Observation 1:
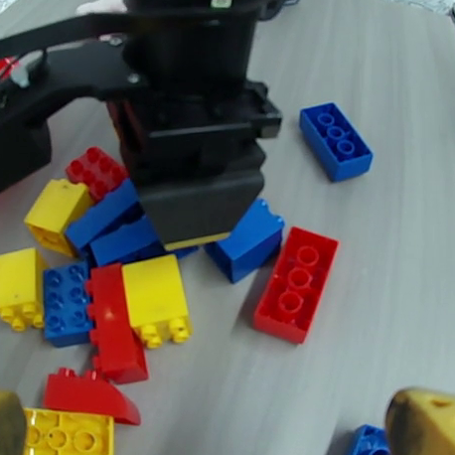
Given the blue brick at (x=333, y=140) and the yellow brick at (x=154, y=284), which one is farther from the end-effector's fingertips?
the blue brick
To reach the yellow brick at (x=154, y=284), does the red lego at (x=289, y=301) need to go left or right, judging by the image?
left
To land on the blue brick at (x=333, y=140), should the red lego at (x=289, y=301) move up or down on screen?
up
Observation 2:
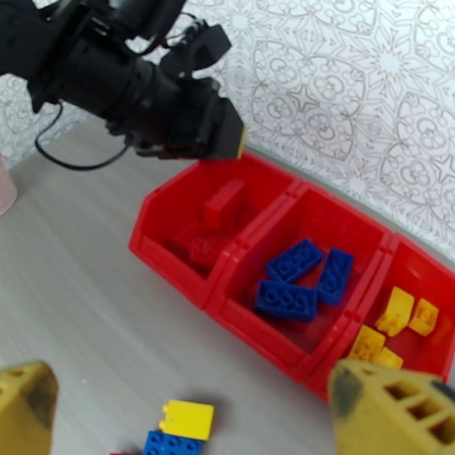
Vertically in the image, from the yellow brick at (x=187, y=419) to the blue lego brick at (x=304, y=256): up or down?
up
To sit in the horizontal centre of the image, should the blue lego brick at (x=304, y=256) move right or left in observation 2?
left
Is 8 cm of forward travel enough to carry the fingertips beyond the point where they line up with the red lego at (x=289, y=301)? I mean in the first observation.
no
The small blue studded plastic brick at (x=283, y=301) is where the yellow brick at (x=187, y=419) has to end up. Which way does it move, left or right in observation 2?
right
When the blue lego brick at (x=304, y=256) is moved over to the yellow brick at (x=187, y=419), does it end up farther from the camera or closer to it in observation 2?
closer
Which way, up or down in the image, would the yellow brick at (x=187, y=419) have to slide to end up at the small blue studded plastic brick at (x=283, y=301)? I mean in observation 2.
up
